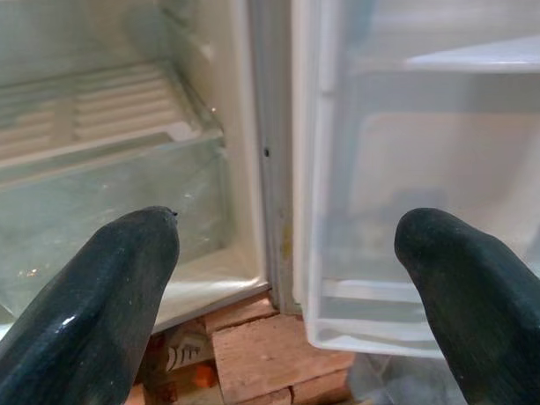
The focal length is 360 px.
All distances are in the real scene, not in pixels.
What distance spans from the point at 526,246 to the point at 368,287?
6.73 inches

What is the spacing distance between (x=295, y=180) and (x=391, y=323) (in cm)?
20.2

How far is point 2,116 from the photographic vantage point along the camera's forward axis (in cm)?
46.2

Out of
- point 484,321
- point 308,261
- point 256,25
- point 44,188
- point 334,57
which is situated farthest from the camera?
point 44,188

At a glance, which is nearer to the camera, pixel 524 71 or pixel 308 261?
pixel 524 71

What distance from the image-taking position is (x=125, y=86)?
52.1cm

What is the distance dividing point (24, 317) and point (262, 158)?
333mm

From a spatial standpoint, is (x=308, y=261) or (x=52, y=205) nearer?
(x=308, y=261)

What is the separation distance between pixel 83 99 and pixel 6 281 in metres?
0.265

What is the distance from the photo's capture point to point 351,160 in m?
0.297

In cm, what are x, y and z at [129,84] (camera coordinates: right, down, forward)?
(-20.6, -17.2, 52.6)

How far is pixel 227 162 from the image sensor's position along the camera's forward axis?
19.32 inches

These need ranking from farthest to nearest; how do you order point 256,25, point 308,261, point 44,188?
point 44,188
point 308,261
point 256,25

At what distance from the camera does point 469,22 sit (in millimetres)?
254

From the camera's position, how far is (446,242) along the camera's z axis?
0.266 feet

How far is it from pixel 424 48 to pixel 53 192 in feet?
1.349

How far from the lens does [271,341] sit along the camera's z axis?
0.539 metres

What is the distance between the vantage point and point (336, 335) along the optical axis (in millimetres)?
412

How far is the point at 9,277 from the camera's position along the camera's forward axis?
1.546 ft

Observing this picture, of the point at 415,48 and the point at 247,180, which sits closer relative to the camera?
the point at 415,48

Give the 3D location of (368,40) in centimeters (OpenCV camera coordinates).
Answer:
(6.7, -11.0, 24.3)

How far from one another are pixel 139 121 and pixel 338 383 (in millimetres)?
497

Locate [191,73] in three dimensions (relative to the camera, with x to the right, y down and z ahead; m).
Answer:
(-0.110, -0.182, 0.507)
